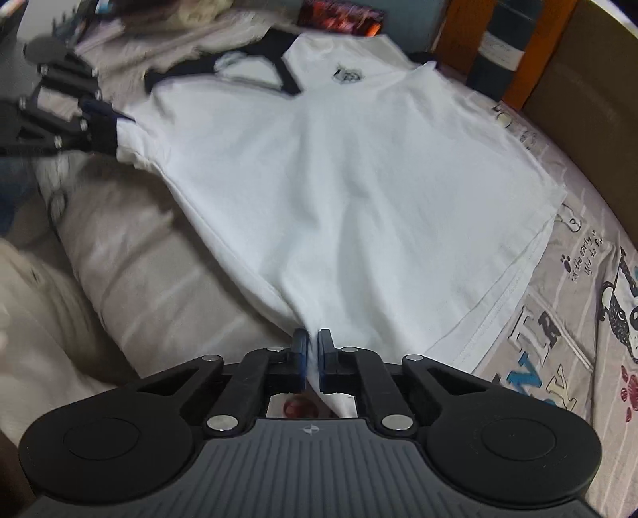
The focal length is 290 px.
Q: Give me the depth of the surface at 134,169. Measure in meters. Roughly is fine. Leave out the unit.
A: 0.22
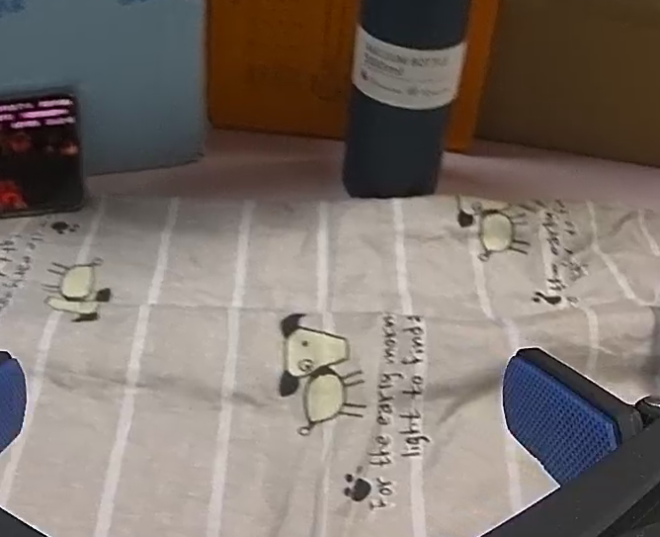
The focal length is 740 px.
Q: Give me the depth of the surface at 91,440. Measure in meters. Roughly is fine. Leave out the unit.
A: 0.31
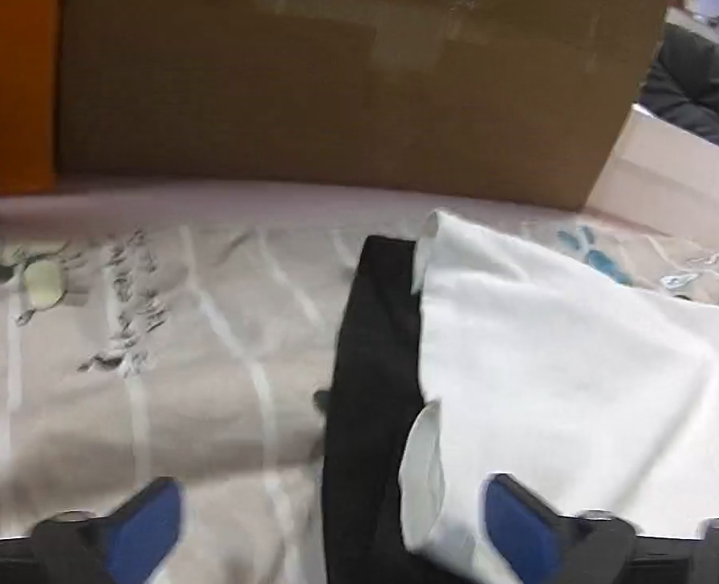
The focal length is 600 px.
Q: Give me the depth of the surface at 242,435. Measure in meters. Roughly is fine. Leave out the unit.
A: 0.20
